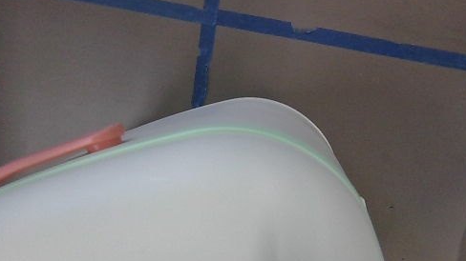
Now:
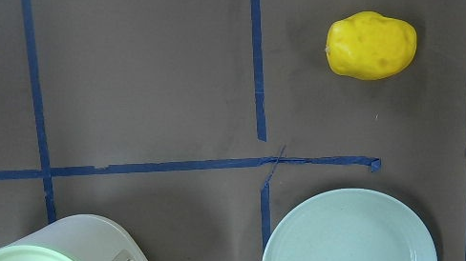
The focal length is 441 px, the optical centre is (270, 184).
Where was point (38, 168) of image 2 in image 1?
[199, 4]
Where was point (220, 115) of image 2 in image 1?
out of view
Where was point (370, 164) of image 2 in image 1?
out of view
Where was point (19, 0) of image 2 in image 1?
out of view
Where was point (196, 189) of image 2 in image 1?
[444, 101]
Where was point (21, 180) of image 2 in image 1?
[165, 20]
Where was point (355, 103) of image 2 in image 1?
out of view
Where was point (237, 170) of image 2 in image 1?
out of view
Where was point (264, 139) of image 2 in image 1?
out of view
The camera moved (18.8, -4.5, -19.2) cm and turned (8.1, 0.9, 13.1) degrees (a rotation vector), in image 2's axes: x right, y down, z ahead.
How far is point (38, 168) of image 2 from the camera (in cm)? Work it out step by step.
In image 1: (199, 4)
Lens distortion: small
Corrected for the turn = (199, 4) rotated by (-8.1, -0.9, -13.1) degrees = (165, 93)
Shift in x = 165 - 38 = 127 px
Pixels from centre = 165 - 270 = -105 px
Depth = (focal length * move right - pixels from centre * move ahead) / shift = (441 * 18.8 - (-105) * (-19.2)) / 127 = (8290.8 - 2016) / 127 = 6274.8 / 127 = 49.4 cm
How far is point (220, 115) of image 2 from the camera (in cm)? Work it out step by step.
In image 1: out of view, so can't triangulate
Estimated depth ~ 49.0 cm
